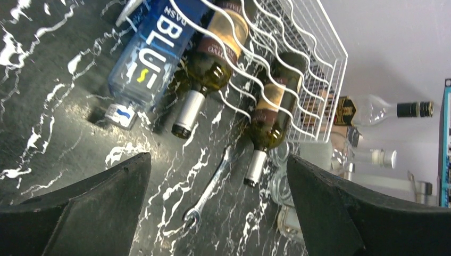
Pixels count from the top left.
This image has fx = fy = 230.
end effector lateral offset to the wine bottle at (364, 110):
29.0 cm to the right
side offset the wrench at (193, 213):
4.7 cm to the left
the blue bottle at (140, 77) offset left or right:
9.1 cm to the left
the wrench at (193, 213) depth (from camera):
40.4 cm
